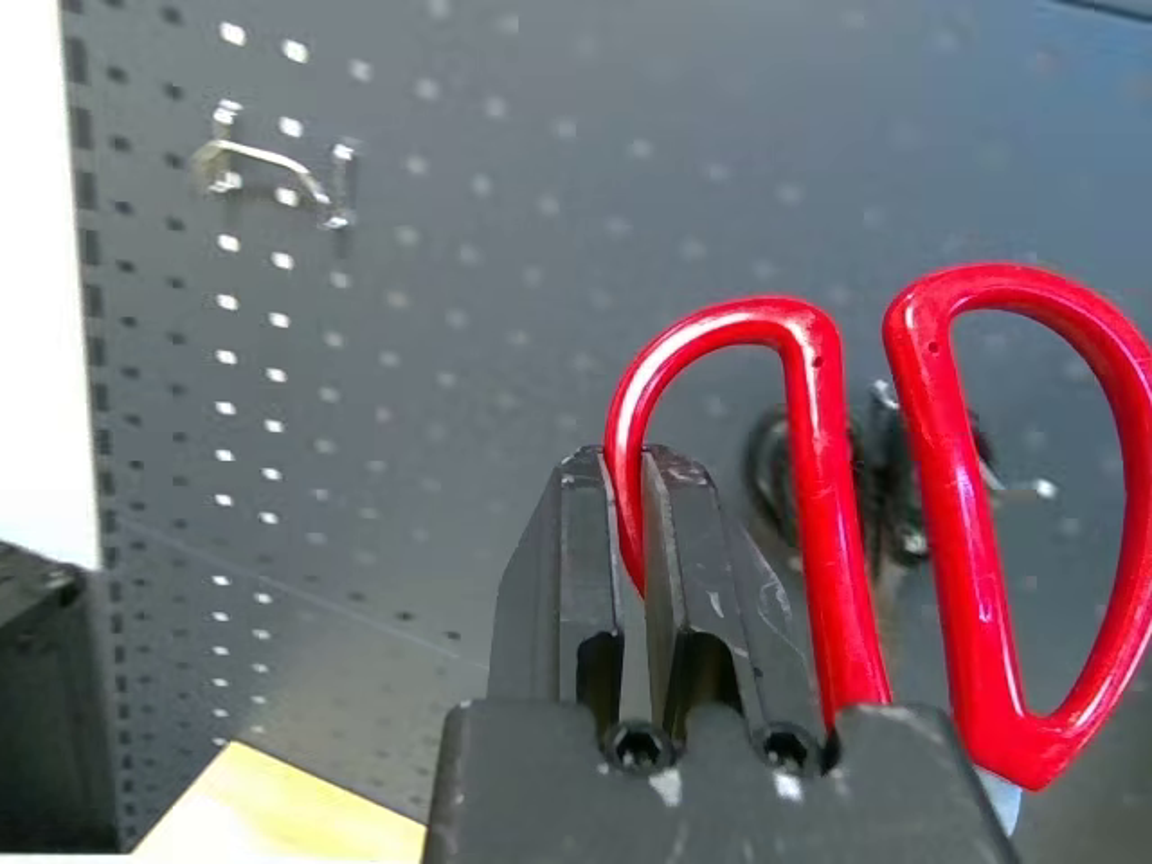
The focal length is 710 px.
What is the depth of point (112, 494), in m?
0.345
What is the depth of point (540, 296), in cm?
24.6
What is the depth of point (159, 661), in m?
0.381
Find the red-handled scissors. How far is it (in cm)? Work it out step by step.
Pixel: (1021, 746)
Opposite edges: (1002, 264), (1090, 737)
Size in pixels = √((1090 − 1002)² + (737 − 264)²) = 481 px
Real size ≈ 6.9 cm
Distance = focal length × real size ÷ size in pixels = 710 × 6.9 ÷ 481 = 10.2 cm
